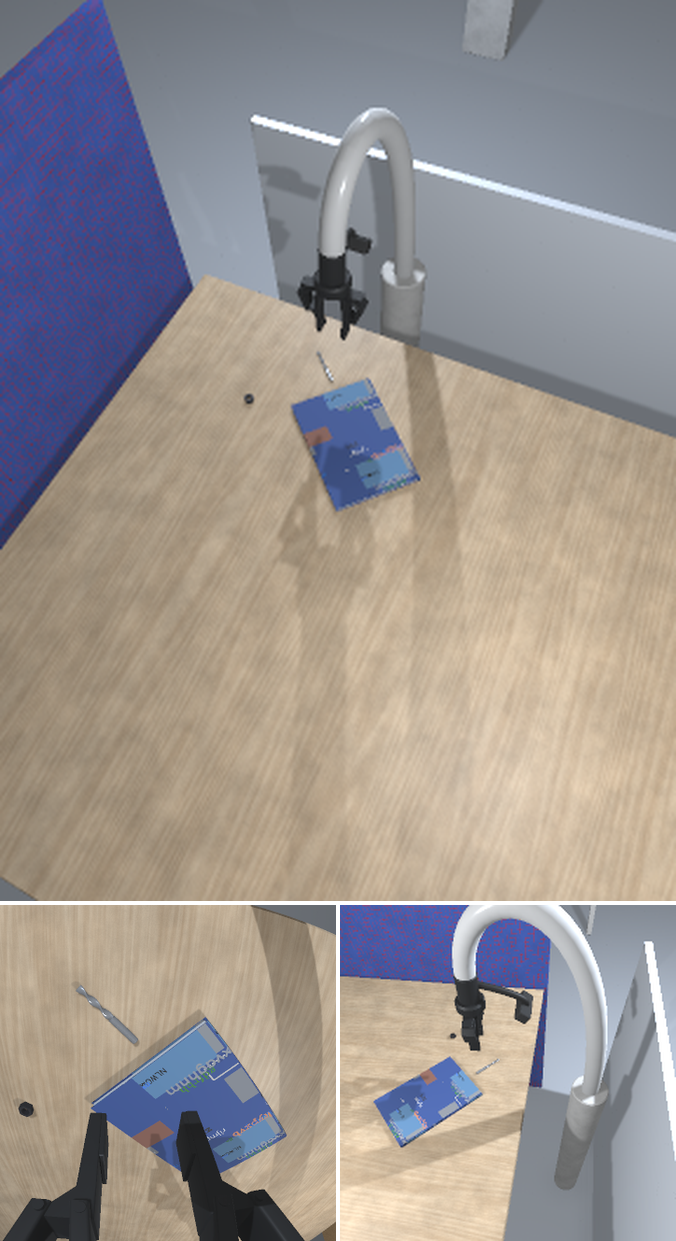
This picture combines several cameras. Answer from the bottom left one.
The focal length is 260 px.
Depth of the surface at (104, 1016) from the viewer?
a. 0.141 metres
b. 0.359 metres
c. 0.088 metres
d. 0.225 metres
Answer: d
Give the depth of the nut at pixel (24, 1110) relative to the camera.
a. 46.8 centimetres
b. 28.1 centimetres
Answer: b
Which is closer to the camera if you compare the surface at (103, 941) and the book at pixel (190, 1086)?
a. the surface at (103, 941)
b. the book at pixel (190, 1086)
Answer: a
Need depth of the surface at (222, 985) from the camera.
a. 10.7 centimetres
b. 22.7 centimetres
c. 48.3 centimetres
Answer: b
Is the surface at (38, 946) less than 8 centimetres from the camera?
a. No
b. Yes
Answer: a
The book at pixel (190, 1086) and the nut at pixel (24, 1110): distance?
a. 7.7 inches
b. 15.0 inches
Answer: a
